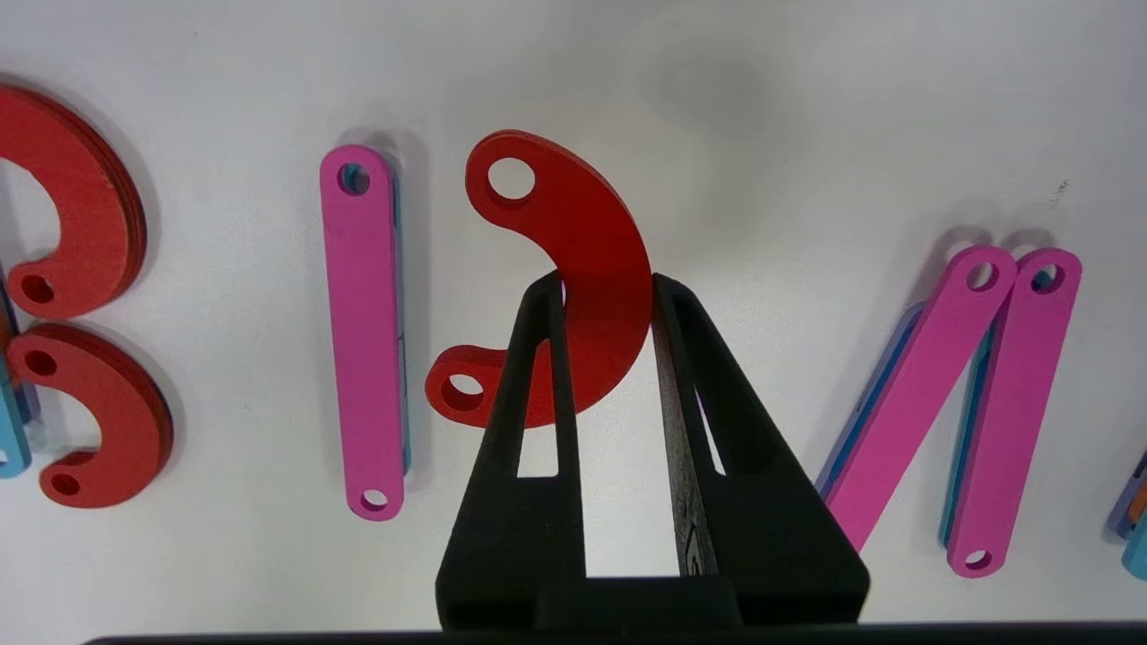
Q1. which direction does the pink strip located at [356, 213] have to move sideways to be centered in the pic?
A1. Right.

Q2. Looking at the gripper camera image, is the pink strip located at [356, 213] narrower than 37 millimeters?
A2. Yes.

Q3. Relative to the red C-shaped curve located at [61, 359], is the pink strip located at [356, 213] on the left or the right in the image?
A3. Right.

